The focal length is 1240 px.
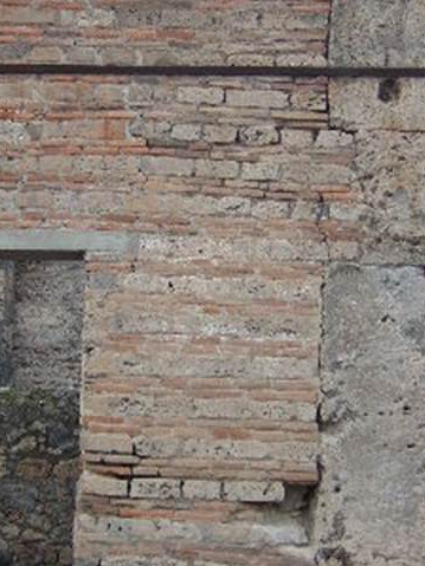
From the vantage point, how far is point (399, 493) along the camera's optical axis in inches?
229

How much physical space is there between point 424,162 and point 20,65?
1972 mm

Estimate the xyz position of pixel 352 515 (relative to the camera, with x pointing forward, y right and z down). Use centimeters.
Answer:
(580, 64, 107)

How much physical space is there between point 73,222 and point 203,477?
1335 millimetres

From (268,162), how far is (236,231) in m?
0.36

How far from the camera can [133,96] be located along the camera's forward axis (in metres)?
5.89

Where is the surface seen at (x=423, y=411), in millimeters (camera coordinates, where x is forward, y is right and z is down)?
(5841, 971, 596)

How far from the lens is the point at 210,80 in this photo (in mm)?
5924

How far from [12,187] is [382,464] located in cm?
216

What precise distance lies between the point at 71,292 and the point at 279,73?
11.5 m

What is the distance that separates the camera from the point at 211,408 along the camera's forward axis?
19.0ft

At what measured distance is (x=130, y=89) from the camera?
5.90m

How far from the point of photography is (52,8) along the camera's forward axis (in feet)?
19.5

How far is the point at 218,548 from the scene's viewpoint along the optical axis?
5.76 metres

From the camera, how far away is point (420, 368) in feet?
19.2

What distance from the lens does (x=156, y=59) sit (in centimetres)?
592

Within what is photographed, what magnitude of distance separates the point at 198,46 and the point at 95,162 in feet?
2.45

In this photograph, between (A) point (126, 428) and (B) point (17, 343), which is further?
(B) point (17, 343)

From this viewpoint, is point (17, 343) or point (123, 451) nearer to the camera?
point (123, 451)

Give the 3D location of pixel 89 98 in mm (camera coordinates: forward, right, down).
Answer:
(5882, -586, -881)
